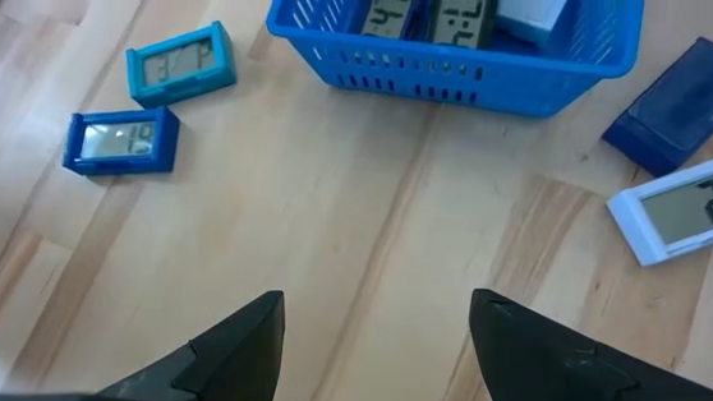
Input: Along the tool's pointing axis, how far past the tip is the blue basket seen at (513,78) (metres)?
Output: Around 0.091 metres to go.
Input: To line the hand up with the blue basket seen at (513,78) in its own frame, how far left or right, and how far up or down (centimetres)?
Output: Aligning the claw with the blue basket seen at (513,78) in the gripper's frame takes 6.2 centimetres right and 5.8 centimetres up.
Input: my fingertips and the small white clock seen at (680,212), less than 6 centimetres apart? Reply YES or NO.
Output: NO
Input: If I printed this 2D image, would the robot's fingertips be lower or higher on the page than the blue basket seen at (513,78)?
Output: The robot's fingertips are lower in the 2D image.
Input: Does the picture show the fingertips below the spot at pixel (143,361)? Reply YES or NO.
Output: NO.
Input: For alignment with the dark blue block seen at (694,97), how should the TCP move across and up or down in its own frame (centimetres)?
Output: In the gripper's frame, pointing the fingers straight at the dark blue block seen at (694,97) calls for a shift of 15.1 centimetres right and 5.0 centimetres up.
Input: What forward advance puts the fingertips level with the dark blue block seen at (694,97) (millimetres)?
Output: 101 millimetres more.
